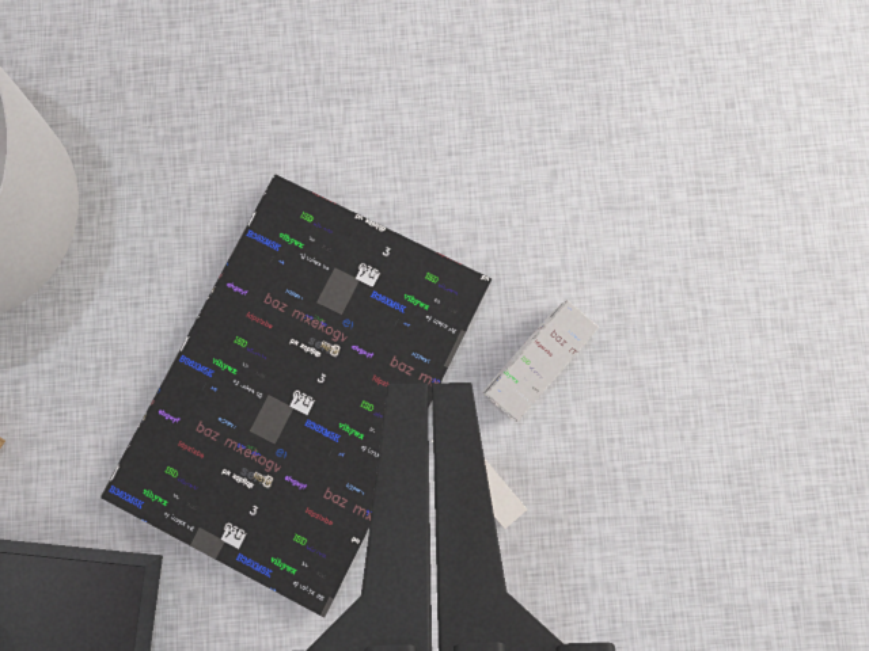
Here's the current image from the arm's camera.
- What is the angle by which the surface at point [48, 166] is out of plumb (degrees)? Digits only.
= 15
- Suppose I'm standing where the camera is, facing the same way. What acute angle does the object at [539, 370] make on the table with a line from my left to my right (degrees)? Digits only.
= 48
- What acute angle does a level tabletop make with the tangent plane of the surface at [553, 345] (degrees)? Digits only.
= 0
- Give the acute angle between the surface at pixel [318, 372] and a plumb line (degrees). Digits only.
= 90
